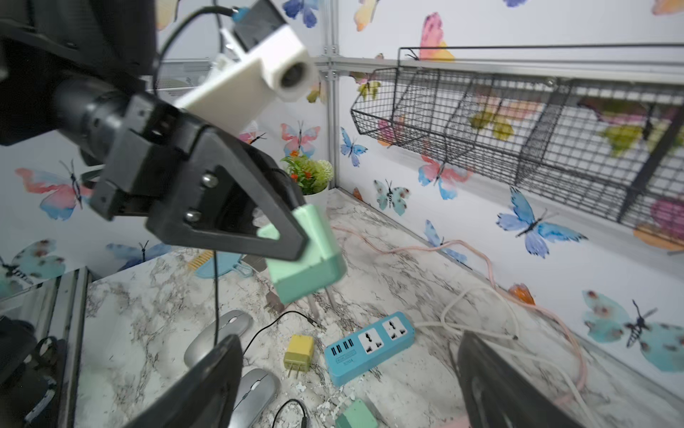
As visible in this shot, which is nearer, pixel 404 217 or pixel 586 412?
pixel 586 412

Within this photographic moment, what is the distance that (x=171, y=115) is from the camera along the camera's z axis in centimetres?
11.9

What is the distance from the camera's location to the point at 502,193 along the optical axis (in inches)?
19.56

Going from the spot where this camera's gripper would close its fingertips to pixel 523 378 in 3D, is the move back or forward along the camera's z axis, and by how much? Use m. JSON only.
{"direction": "back", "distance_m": 0.020}

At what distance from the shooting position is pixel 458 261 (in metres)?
0.62

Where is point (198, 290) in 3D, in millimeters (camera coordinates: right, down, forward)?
(-316, 158, 520)

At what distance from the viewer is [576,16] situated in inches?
13.42

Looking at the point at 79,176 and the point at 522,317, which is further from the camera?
the point at 79,176

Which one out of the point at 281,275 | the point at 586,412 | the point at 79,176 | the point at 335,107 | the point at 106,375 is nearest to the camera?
the point at 281,275

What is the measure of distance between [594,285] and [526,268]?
100 millimetres

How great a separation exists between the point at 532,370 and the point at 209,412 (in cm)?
51.2

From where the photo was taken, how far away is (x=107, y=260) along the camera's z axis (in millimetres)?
596

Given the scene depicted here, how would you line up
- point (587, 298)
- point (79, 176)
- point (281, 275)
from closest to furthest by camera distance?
point (281, 275) < point (587, 298) < point (79, 176)

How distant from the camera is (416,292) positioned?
0.52 metres

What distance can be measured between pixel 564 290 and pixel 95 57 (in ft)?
2.26

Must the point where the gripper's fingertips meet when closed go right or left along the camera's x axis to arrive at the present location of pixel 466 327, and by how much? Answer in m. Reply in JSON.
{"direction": "right", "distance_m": 0.234}

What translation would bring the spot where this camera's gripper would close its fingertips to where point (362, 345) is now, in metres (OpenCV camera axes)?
(0.031, 0.155, 0.302)

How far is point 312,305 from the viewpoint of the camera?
1.622 feet

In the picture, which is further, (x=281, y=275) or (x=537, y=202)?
(x=537, y=202)

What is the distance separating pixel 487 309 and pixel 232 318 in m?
0.50

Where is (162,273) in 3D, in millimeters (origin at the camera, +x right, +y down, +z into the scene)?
(-423, 133, 558)

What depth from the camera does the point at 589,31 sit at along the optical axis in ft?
1.10

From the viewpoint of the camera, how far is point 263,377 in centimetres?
36.7

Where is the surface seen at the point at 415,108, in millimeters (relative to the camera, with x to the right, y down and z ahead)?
(169, -227, 559)

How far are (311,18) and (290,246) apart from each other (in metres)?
0.75

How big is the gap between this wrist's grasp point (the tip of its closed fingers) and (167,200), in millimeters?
112

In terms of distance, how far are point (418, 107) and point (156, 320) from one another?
687mm
